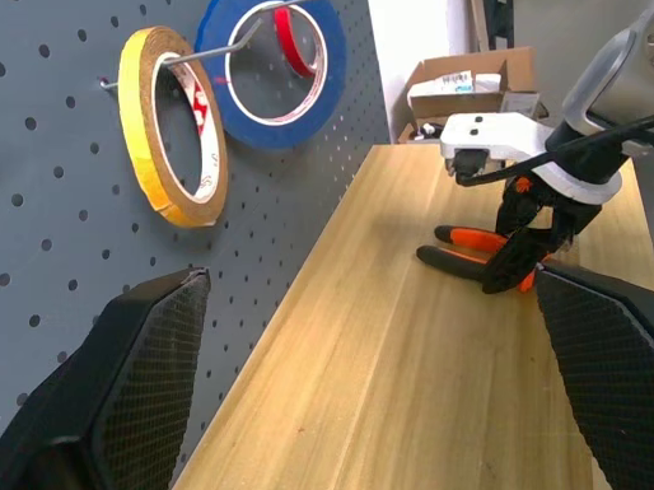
Who is nearer to the camera, the surface at (547, 465) or the surface at (447, 85)?
Answer:
the surface at (547, 465)
Tell me whether the surface at (372, 159) is closer to the camera than the surface at (428, 239). Write 1 for yes and 0 for no.
Answer:
0
How far apart, point to point, are the surface at (279, 99) and the surface at (148, 307)? Give it in centimeters.
Answer:
~35.1 centimetres
